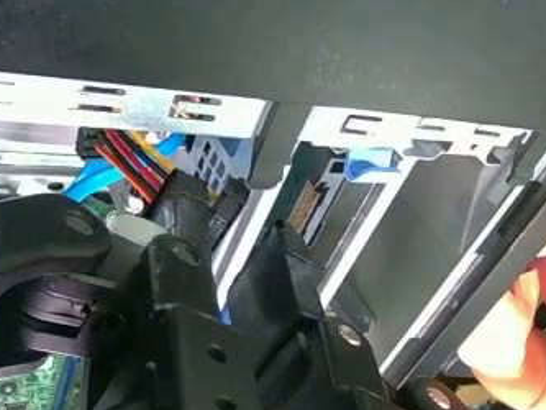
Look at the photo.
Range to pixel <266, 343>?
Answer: I'd estimate 5.2 in.
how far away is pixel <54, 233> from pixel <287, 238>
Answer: Just about 2.5 in.
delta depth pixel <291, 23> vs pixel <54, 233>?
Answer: 1.2 in farther.
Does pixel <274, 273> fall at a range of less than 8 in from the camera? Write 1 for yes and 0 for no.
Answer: 1
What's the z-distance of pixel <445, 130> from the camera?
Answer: Depth: 7.3 in.
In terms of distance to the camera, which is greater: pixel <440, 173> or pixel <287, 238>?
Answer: Pixel <440, 173> is the more distant one.
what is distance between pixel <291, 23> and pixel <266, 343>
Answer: Approximately 2.5 in.
